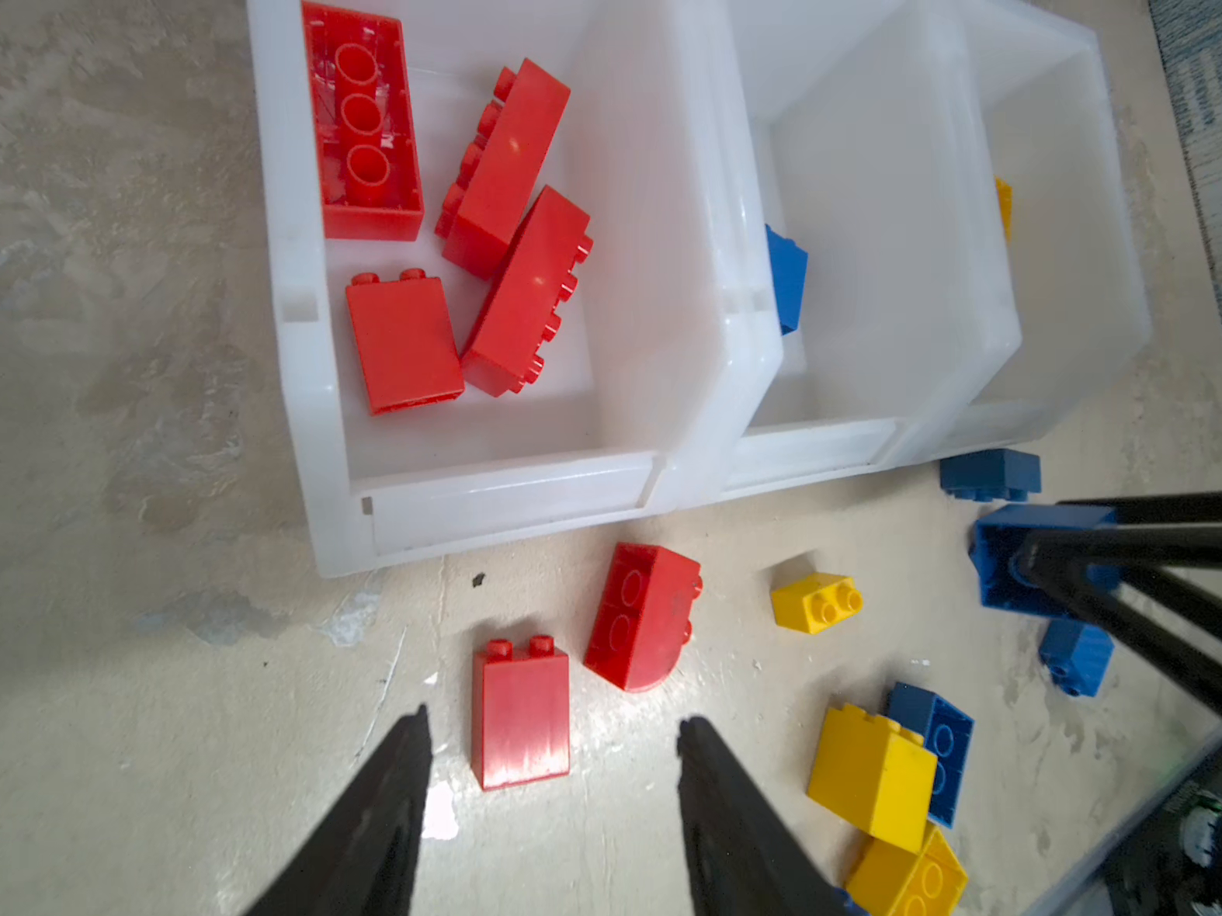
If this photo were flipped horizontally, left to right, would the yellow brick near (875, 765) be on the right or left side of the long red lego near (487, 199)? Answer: left
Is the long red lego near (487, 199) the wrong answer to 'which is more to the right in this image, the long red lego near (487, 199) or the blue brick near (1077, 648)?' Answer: yes
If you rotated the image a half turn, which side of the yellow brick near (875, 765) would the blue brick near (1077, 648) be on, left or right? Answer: left
